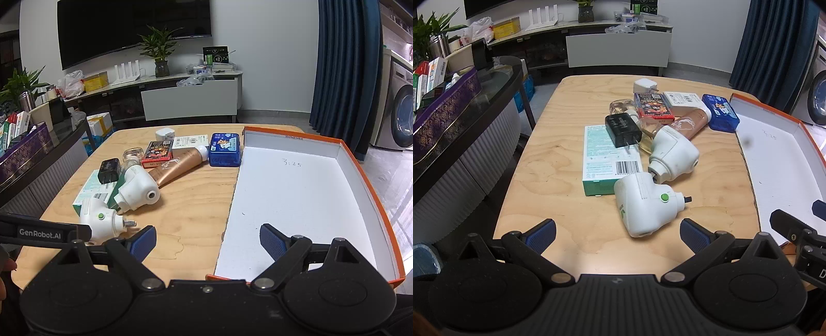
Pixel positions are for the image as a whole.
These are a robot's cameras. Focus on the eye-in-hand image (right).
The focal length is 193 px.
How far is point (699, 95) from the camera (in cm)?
41.1
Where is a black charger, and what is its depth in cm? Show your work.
Location: (622, 129)
Opposite edges: (608, 132), (638, 126)
Span in pixels = √((638 − 608)² + (132 − 126)²) = 31 px
True span ≈ 4.0 cm
Depth = focal length × true span / span in pixels = 193 × 4.0 / 31 = 24.9 cm
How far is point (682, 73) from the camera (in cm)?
143.3
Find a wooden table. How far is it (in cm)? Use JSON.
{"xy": [557, 144], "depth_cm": 29.0}
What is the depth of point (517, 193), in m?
0.233
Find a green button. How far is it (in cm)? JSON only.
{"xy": [665, 197], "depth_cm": 18.4}
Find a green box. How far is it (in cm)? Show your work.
Location: (604, 157)
Opposite edges: (582, 160), (640, 158)
Span in pixels = √((640 − 582)² + (160 − 158)²) = 58 px
True span ≈ 6.9 cm
Depth = focal length × true span / span in pixels = 193 × 6.9 / 58 = 23.0 cm
